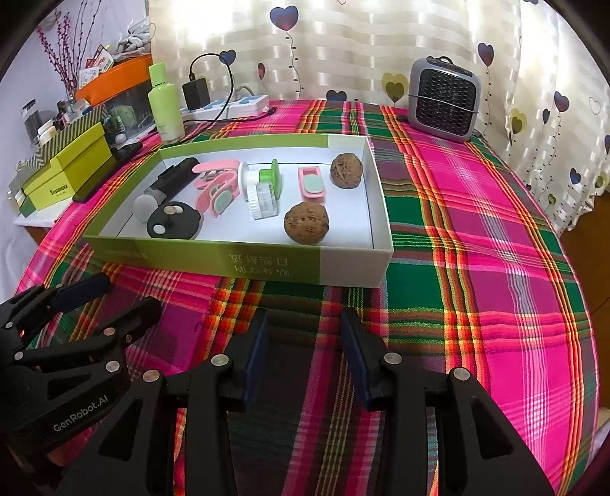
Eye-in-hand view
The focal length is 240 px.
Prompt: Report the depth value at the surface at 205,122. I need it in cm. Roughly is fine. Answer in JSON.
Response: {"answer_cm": 38}

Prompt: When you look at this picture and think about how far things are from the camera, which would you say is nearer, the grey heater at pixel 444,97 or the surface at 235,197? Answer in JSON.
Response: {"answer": "surface at 235,197"}

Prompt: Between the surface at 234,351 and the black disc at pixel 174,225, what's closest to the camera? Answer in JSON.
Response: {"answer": "surface at 234,351"}

